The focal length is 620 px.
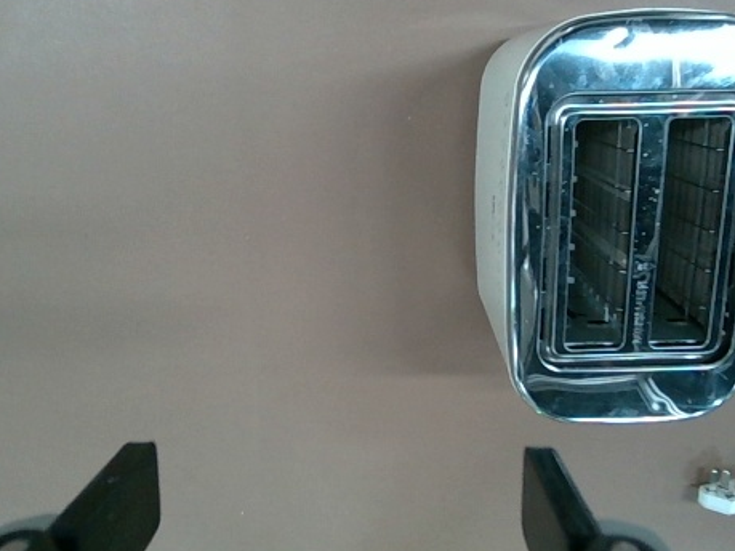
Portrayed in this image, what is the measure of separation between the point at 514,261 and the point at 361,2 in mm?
258

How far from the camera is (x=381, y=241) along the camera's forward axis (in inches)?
21.49

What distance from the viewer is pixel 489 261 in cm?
45.4

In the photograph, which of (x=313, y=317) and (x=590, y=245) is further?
(x=313, y=317)

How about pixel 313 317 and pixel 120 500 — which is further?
pixel 313 317

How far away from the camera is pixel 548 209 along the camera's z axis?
0.35 meters

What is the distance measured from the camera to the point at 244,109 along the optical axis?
20.24 inches

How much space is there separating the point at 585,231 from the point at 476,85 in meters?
0.16

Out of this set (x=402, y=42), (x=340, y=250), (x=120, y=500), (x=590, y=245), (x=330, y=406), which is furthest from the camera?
(x=330, y=406)

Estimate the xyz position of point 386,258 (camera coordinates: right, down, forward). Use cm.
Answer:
(1.7, -1.5, 55.1)

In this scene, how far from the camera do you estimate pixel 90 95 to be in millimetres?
515

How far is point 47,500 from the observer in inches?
25.37

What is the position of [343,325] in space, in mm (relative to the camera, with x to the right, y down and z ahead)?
(-22, 45, 572)

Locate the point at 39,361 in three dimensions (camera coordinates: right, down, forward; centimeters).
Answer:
(-30.8, 8.0, 59.5)

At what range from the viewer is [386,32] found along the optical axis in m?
0.49

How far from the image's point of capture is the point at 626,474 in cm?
61.1

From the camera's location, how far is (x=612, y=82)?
1.066 feet

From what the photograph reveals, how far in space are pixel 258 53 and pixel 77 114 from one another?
0.16 metres

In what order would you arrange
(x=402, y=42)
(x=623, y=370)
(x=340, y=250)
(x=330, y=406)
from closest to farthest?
1. (x=623, y=370)
2. (x=402, y=42)
3. (x=340, y=250)
4. (x=330, y=406)

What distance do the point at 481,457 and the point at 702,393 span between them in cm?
27.0

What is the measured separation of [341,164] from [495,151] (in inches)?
6.43

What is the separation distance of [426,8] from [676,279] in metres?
0.28
